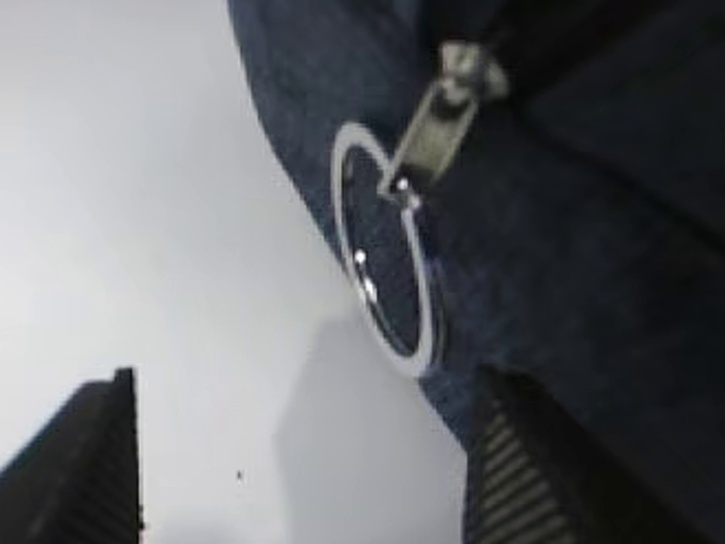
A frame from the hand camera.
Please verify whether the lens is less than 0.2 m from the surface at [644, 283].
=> Yes
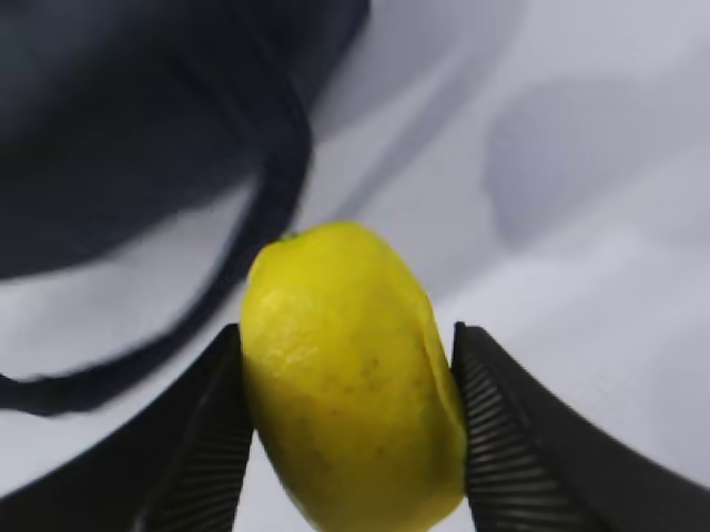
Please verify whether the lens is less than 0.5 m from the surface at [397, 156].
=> Yes
